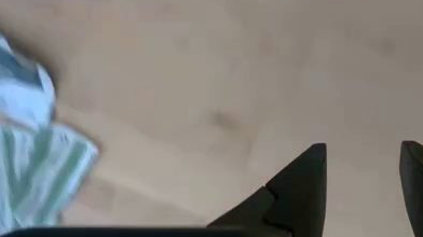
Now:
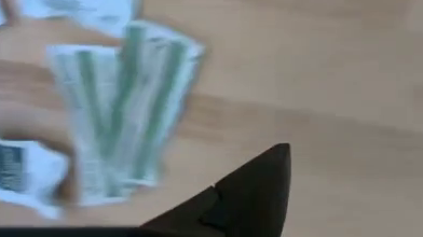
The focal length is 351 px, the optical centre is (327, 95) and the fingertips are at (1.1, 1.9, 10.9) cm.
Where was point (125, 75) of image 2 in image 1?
[38, 154]
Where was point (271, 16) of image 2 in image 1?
[151, 140]
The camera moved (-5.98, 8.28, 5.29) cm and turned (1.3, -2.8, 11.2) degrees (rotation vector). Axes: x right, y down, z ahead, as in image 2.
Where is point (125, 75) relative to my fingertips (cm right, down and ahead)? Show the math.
In image 1: (38, 154)
Lens distortion: small
With the camera's turn undone = (38, 154) rotated by (-1.3, 2.8, -11.2) degrees = (81, 212)
Disparity in y = 212 - 75 = 137 px
Pixels from centre = 212 - 95 = 117 px
Depth = (focal length * move down - pixels from centre * move ahead) / disparity = (351 * 8.28 - 117 * 5.29) / 137 = (2906.28 - 618.93) / 137 = 2287.35 / 137 = 16.7 cm
Right of the camera = (x - centre x) * depth / focal length = (125 - 327) * 16.7 / 351 = -9.6 cm
Down from the camera = (y - centre y) * depth / focal length = (75 - 95) * 16.7 / 351 = -1.0 cm
From the fingertips = (right, down, depth) - fingertips = (-9.6, -1.0, 16.7) - (1.1, 1.9, 10.9) = (-10.7, -2.9, 5.8) cm
Would closing now pinch that exact spot? no
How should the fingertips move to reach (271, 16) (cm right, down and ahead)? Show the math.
In image 1: (151, 140)
Lens distortion: small
With the camera's turn undone = (151, 140) rotated by (-1.3, 2.8, -11.2) degrees = (184, 178)
Disparity in y = 178 - 16 = 162 px
Pixels from centre = 178 - 95 = 83 px
Depth = (focal length * move down - pixels from centre * move ahead) / disparity = (351 * 8.28 - 83 * 5.29) / 162 = (2906.28 - 439.07) / 162 = 2467.21 / 162 = 15.2 cm
Right of the camera = (x - centre x) * depth / focal length = (271 - 327) * 15.2 / 351 = -2.4 cm
Down from the camera = (y - centre y) * depth / focal length = (16 - 95) * 15.2 / 351 = -3.4 cm
From the fingertips = (right, down, depth) - fingertips = (-2.4, -3.4, 15.2) - (1.1, 1.9, 10.9) = (-3.5, -5.3, 4.3) cm
Would closing now pinch that exact spot? no
